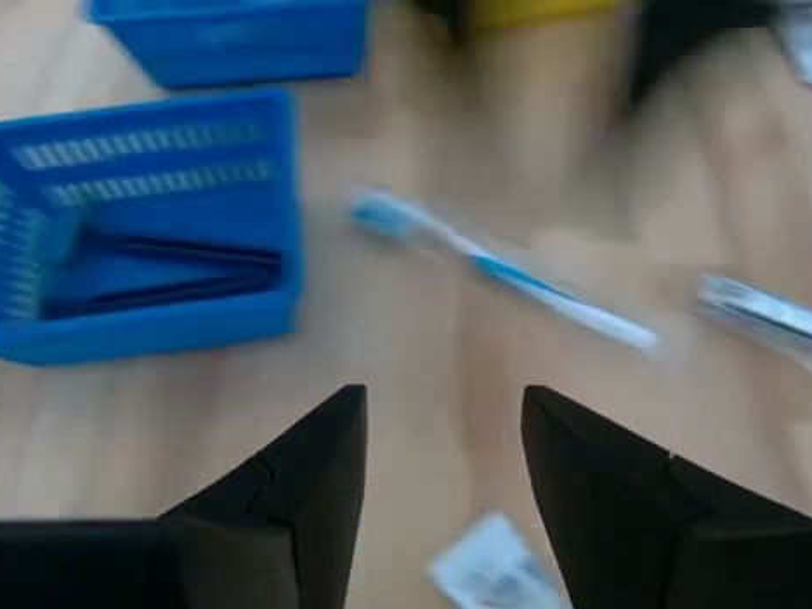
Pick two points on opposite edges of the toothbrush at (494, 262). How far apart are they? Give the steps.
Physical size ~ 16.0 cm
Edge pixels: (355, 201), (655, 333)
Apparent size = sqrt((655 - 355)**2 + (333 - 201)**2) = 328 px
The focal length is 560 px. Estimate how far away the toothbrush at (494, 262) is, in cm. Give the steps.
Distance = focal length * physical size / apparent size = 560 * 16.0 / 328 = 27.3 cm
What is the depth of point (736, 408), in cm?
24.5
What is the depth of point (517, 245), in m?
0.285
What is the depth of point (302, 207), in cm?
30.0
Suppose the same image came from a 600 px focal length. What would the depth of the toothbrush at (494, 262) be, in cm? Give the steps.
Distance = focal length * physical size / apparent size = 600 * 16.0 / 328 = 29.3 cm
